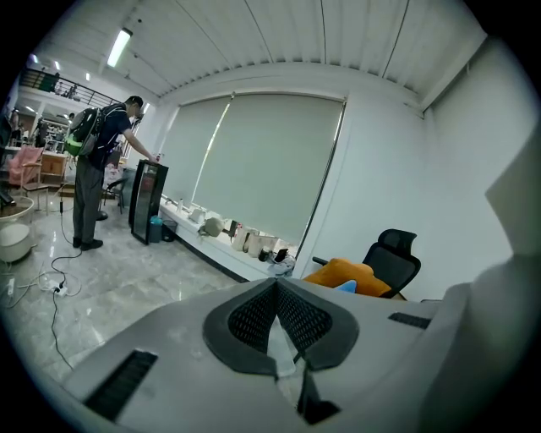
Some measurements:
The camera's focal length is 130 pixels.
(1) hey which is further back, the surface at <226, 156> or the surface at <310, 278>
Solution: The surface at <226, 156>
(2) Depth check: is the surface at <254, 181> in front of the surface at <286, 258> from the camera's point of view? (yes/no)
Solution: No
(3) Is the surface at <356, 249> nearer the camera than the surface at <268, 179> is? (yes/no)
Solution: Yes
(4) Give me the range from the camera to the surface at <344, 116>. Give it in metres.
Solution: About 1.03 m
